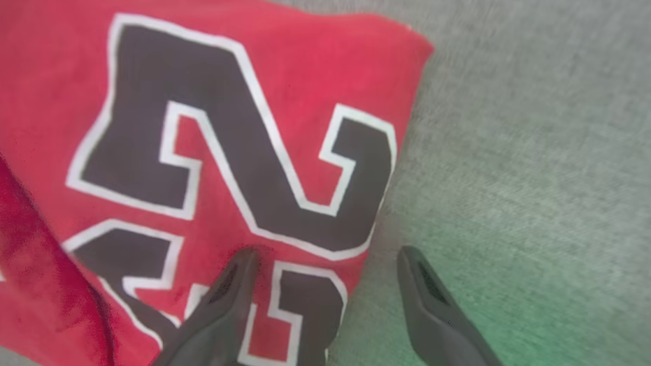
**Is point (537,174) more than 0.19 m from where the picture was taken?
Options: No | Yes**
No

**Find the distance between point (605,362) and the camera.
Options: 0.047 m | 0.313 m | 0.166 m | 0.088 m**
0.088 m

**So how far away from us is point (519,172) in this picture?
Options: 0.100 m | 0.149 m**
0.100 m

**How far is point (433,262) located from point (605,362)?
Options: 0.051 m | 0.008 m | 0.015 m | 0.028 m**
0.051 m

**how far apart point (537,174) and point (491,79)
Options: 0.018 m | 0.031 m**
0.031 m

